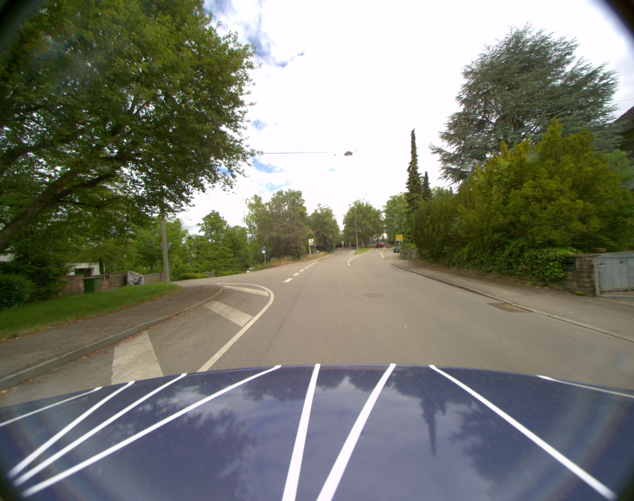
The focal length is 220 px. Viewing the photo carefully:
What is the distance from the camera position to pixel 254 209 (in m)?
39.8

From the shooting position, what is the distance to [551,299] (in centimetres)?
664

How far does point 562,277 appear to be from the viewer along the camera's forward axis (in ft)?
20.4

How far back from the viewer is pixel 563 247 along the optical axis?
619 centimetres

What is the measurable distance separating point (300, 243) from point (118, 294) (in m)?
25.1

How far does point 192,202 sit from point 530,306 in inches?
471

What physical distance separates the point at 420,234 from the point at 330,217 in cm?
4201

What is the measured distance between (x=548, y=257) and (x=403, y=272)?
394 inches

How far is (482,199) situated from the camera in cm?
890

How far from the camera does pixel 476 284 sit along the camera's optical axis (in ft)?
32.8

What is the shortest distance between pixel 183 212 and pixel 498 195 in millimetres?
11897

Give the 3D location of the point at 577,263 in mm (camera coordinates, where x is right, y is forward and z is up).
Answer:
(8269, 7101, -320)

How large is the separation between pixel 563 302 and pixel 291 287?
9073mm

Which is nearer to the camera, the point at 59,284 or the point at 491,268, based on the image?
the point at 491,268

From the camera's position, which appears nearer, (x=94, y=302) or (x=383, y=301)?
(x=383, y=301)

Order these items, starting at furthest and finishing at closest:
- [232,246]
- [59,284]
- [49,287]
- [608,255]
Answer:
[232,246], [59,284], [49,287], [608,255]

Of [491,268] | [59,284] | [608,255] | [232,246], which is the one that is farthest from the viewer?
[232,246]

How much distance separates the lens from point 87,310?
7602 mm

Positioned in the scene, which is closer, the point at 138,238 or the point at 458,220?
the point at 138,238

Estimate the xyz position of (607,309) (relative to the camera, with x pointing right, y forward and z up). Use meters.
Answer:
(8.20, 6.31, -1.59)

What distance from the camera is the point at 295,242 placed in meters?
31.3

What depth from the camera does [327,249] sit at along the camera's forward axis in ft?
190

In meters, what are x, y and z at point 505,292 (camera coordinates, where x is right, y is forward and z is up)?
(6.92, 8.24, -1.46)
